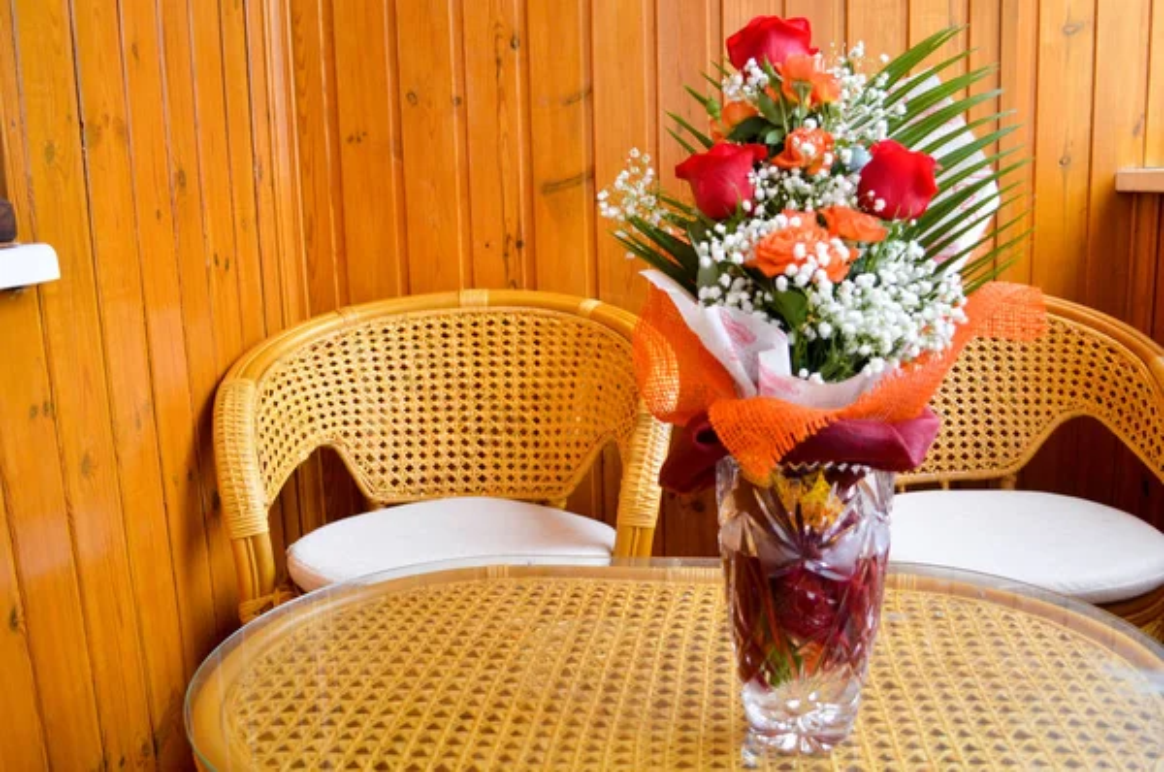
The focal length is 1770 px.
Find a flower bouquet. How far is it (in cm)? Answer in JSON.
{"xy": [815, 336], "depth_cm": 147.4}
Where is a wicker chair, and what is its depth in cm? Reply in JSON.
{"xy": [437, 421], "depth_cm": 271.1}
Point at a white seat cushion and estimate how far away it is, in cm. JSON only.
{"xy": [443, 536], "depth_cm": 239.7}
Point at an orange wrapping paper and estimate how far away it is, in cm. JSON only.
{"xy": [786, 421], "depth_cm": 143.5}
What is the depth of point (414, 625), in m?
1.85
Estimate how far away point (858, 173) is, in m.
1.47
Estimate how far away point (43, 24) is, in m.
2.03
